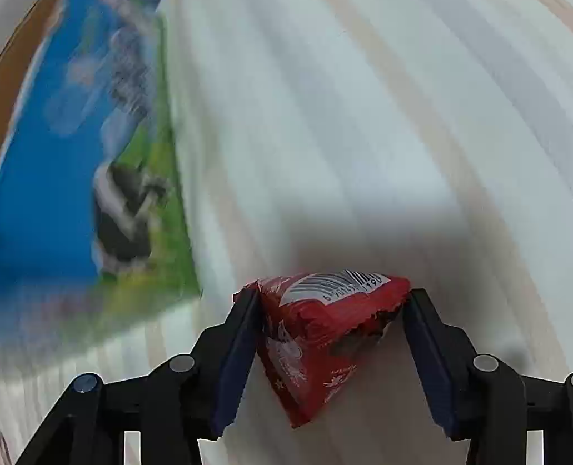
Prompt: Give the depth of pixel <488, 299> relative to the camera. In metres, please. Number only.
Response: 0.106

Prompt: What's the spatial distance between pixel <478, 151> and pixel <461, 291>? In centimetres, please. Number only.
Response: 5.4

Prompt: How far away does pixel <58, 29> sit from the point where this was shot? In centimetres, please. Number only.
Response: 11.5

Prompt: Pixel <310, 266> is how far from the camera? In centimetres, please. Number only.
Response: 13.8

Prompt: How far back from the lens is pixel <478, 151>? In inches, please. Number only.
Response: 4.5

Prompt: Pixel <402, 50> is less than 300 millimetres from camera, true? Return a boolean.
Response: True

